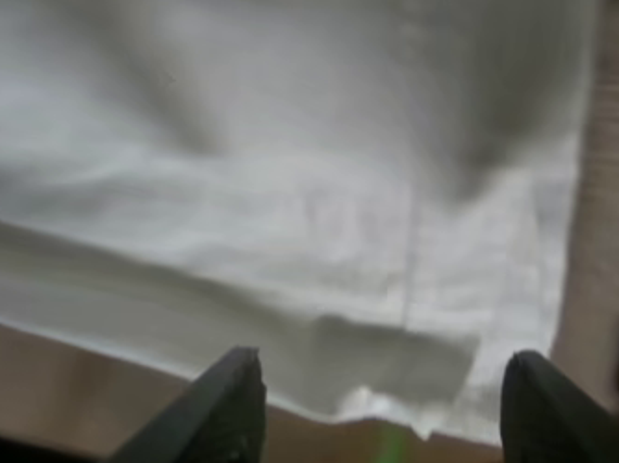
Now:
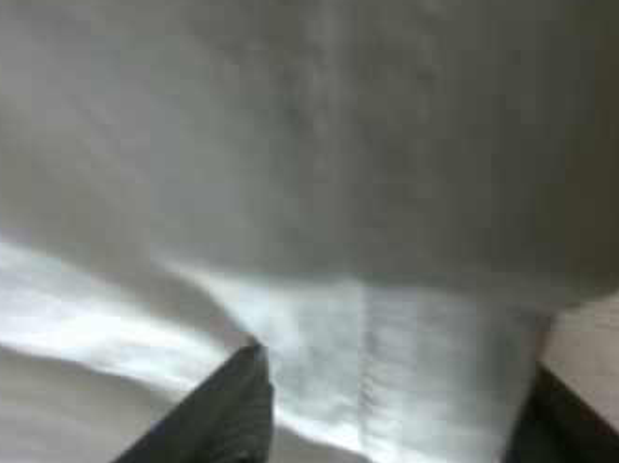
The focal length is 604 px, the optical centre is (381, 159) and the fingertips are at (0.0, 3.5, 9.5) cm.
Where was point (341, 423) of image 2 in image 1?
[386, 309]
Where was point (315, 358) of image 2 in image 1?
[370, 261]
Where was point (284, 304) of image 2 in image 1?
[351, 210]
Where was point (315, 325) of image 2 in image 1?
[373, 228]
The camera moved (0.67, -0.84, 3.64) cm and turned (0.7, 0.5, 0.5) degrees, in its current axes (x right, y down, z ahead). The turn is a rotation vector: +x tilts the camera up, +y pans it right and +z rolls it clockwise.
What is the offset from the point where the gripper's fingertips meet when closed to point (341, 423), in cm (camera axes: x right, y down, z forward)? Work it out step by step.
Match in image 1: (386, 309)
Lens distortion: small
Without the rotation = (386, 309) rotated by (-0.7, -0.5, -0.5) degrees = (382, 317)
Parallax in y = 317 - 423 = -106 px
Pixels from centre = 317 - 159 = 158 px
Depth = (focal length * move down - pixels from centre * move ahead) / parallax = (604 * (-0.84) - 158 * 3.64) / (-106) = (-507.36 - 575.12) / (-106) = -1082.48 / (-106) = 10.2 cm
Right of the camera = (x - centre x) * depth / focal length = (341 - 381) * 10.2 / 604 = -0.7 cm
Down from the camera = (y - centre y) * depth / focal length = (423 - 159) * 10.2 / 604 = 4.5 cm
Offset = (right, down, depth) - fingertips = (-0.7, 4.5, 10.2) - (0.0, 3.5, 9.5) = (-0.7, 1.0, 0.7) cm
If I closed now, would that point be between the fingertips? maybe
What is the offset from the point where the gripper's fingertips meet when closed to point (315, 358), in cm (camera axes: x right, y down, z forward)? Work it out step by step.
Match in image 1: (370, 261)
Lens distortion: small
Without the rotation = (370, 261) rotated by (-0.7, -0.5, -0.5) degrees = (366, 269)
Parallax in y = 269 - 358 = -89 px
Pixels from centre = 269 - 159 = 110 px
Depth = (focal length * move down - pixels from centre * move ahead) / parallax = (604 * (-0.84) - 110 * 3.64) / (-89) = (-507.36 - 400.4) / (-89) = -907.76 / (-89) = 10.2 cm
Right of the camera = (x - centre x) * depth / focal length = (315 - 381) * 10.2 / 604 = -1.1 cm
Down from the camera = (y - centre y) * depth / focal length = (358 - 159) * 10.2 / 604 = 3.4 cm
Offset = (right, down, depth) - fingertips = (-1.1, 3.4, 10.2) - (0.0, 3.5, 9.5) = (-1.1, -0.1, 0.7) cm
If I closed now, would that point be between the fingertips? maybe
